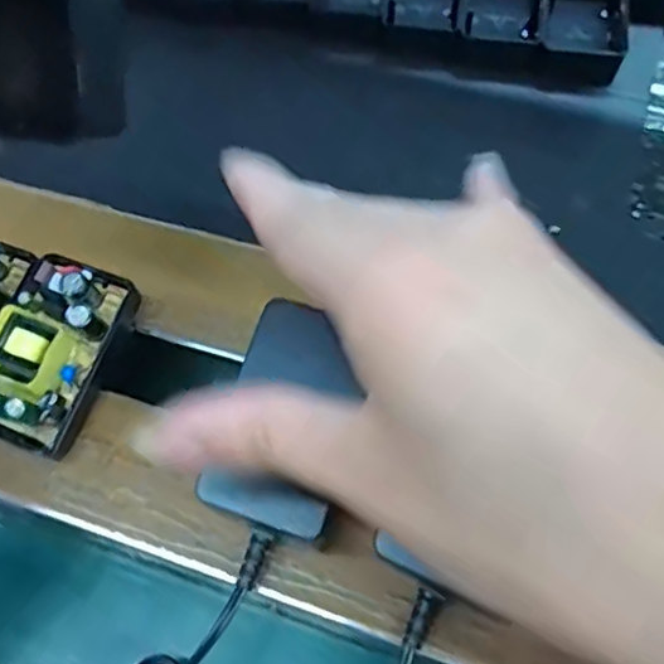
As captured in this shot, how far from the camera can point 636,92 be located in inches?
15.65

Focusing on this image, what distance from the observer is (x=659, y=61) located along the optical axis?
0.407 metres

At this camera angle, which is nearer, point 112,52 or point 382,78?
point 112,52

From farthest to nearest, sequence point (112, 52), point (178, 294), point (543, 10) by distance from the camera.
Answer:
point (543, 10), point (178, 294), point (112, 52)

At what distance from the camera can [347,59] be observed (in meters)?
0.406

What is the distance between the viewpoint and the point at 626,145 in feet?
1.257

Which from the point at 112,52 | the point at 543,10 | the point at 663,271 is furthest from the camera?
the point at 543,10

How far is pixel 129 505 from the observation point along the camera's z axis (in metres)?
0.256

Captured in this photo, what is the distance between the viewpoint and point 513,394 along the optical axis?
0.133 metres

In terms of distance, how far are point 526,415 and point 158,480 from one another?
0.163m

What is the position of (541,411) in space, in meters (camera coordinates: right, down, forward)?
(0.037, 0.014, 0.133)

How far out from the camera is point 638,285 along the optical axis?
1.136ft

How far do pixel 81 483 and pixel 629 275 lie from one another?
10.22 inches

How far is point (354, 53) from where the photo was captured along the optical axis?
408 millimetres

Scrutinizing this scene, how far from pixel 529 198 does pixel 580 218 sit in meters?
0.026

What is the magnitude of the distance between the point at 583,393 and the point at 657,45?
353 mm

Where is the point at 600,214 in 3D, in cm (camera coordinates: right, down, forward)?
(13.0, -5.8, 36.2)

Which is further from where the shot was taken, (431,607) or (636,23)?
(636,23)

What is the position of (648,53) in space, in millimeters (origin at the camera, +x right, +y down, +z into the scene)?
(176, -155, 411)

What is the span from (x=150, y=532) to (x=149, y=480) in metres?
0.018

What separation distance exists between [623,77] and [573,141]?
0.055 m

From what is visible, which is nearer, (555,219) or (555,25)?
(555,219)

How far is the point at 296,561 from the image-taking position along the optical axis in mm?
247
